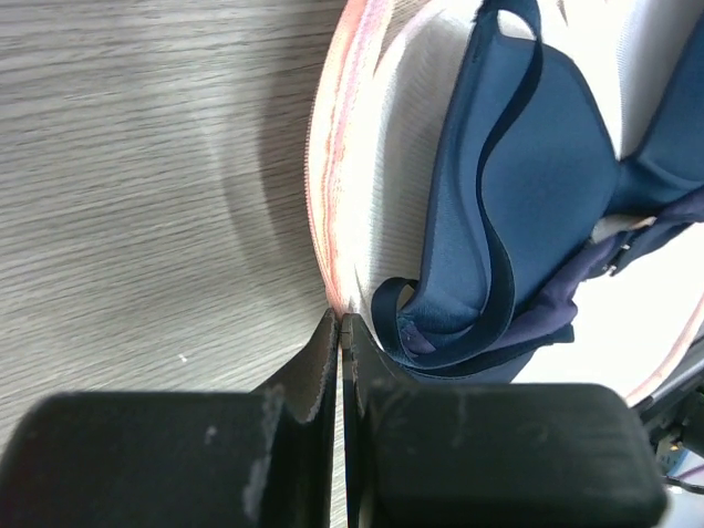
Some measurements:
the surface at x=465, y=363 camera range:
19.0 cm.
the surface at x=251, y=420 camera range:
3.3 cm.
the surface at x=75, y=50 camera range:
11.8 cm.
